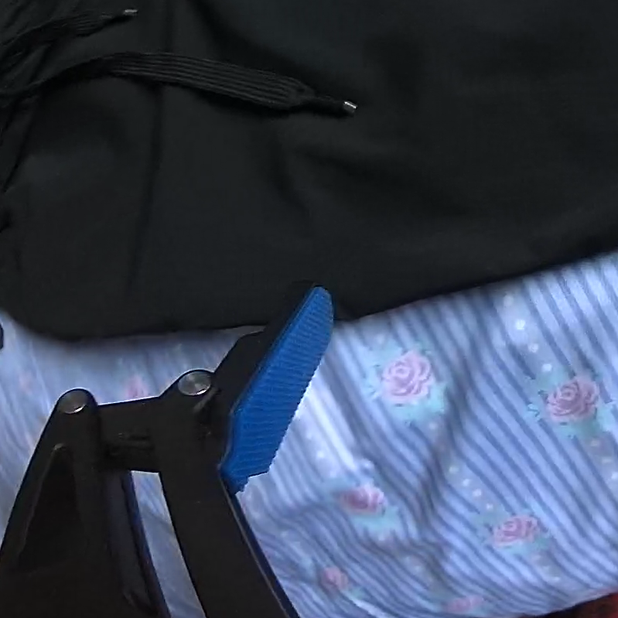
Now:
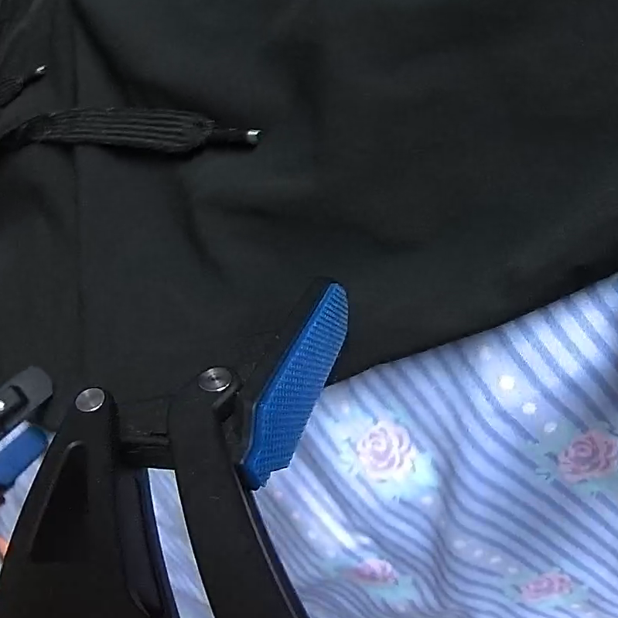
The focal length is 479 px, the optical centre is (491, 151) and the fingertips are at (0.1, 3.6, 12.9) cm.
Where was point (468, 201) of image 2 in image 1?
[511, 190]
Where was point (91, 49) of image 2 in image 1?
[191, 5]
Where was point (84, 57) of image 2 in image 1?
[182, 10]
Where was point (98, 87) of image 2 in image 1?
[194, 39]
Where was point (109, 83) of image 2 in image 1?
[206, 38]
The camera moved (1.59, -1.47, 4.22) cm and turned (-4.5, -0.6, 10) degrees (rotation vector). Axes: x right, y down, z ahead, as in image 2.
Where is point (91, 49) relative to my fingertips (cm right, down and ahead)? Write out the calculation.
Match in image 1: (191, 5)
Lens distortion: too large to triangulate
Depth by eye ≈ 13.6 cm
Right of the camera ≈ -15.7 cm
Down from the camera ≈ -4.0 cm
From the fingertips = (right, down, depth) − fingertips = (-15.7, -4.0, 13.6) − (0.1, 3.6, 12.9) = (-15.8, -7.6, 0.7) cm
Between the fingers? no
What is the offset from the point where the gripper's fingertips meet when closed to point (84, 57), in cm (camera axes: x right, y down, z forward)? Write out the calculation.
Match in image 1: (182, 10)
Lens distortion: too large to triangulate
Depth by eye ≈ 13.6 cm
Right of the camera ≈ -16.2 cm
Down from the camera ≈ -3.7 cm
From the fingertips = (right, down, depth) − fingertips = (-16.2, -3.7, 13.6) − (0.1, 3.6, 12.9) = (-16.3, -7.3, 0.7) cm
Between the fingers? no
